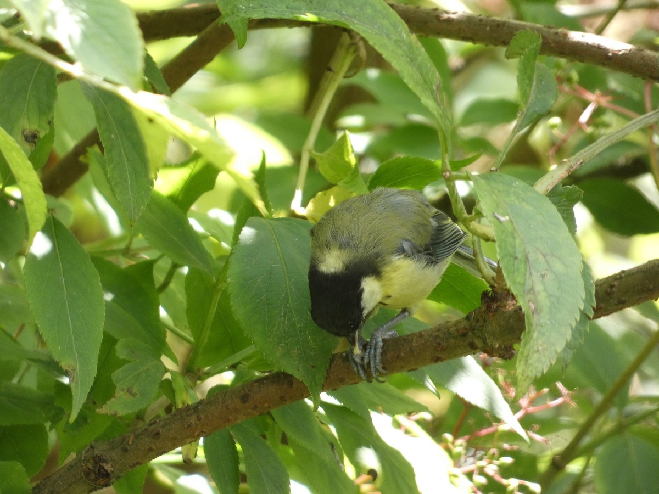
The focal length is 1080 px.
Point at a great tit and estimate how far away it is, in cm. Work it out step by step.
Location: (378, 264)
Edges: (335, 335), (421, 194)
Size in pixels = √((421 − 335)² + (335 − 194)²) = 165 px
Real size ≈ 6.5 cm
Depth = focal length × real size ÷ size in pixels = 1080 × 6.5 ÷ 165 = 42.5 cm
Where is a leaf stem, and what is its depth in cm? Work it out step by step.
Location: (322, 107)
Edges: (290, 207), (347, 33)
Size in pixels = √((347 − 290)² + (207 − 33)²) = 183 px
Real size ≈ 6.9 cm
Depth = focal length × real size ÷ size in pixels = 1080 × 6.9 ÷ 183 = 40.7 cm
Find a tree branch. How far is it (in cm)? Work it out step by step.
Location: (172, 79)
Edges: (43, 190), (227, 26)
Size in pixels = √((227 − 43)² + (190 − 26)²) = 246 px
Real size ≈ 9.5 cm
Depth = focal length × real size ÷ size in pixels = 1080 × 9.5 ÷ 246 = 41.7 cm
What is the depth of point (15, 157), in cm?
25.9
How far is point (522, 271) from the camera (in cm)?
25.9
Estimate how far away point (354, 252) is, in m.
0.42
